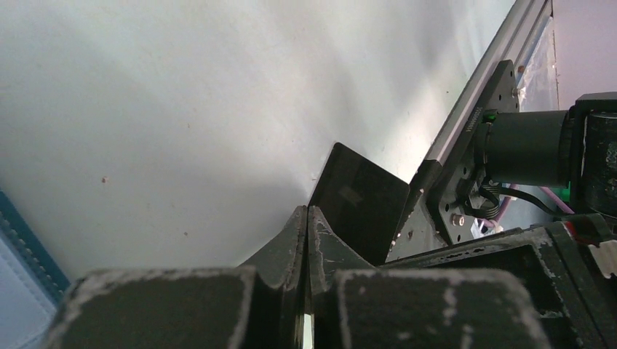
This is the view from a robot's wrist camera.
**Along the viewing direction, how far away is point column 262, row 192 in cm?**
13.7

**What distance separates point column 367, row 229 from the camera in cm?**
18.1

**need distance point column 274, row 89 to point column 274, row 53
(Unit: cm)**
1.5

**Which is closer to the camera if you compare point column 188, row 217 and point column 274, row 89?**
point column 188, row 217

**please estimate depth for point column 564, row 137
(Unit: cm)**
22.4

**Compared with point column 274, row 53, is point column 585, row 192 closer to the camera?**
no

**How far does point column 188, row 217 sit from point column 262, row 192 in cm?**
3.3

